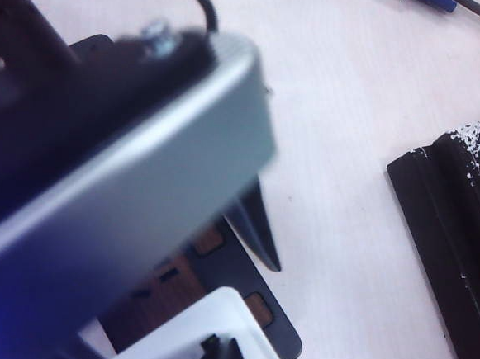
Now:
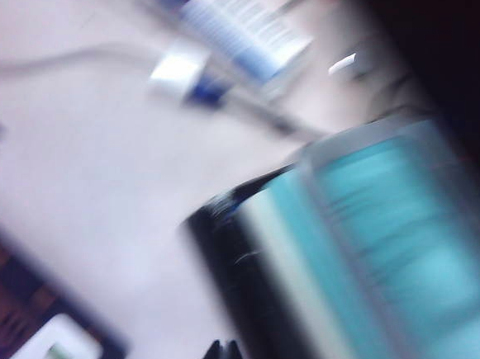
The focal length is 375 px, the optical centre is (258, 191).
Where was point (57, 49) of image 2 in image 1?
out of view
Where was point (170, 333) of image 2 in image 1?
[350, 291]
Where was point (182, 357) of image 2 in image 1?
[362, 330]
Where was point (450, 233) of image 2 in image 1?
out of view
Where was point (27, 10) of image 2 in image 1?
out of view
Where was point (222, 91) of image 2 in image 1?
out of view
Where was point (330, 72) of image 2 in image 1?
out of view
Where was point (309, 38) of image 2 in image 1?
out of view
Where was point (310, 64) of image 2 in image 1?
out of view
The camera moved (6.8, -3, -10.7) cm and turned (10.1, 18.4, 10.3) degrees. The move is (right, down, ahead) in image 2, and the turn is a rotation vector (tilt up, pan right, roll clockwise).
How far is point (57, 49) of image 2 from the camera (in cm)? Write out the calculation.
In image 1: out of view, so can't triangulate
Estimated depth ≈ 36.6 cm
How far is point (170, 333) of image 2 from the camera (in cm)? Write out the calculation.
In image 1: (350, 291)
Lens distortion: small
Without the rotation = (350, 291) rotated by (-10.1, -18.4, -10.3) degrees = (253, 353)
Disparity in x = 253 - 170 = 83 px
Pixels from centre = 253 - 258 = -5 px
Depth = (focal length · move right - pixels from centre · move ahead) / disparity = (375 · 6.8 - (-5) · (-10.7)) / 83 = (2550 - 53.5) / 83 = 2496.5 / 83 = 30.1 cm
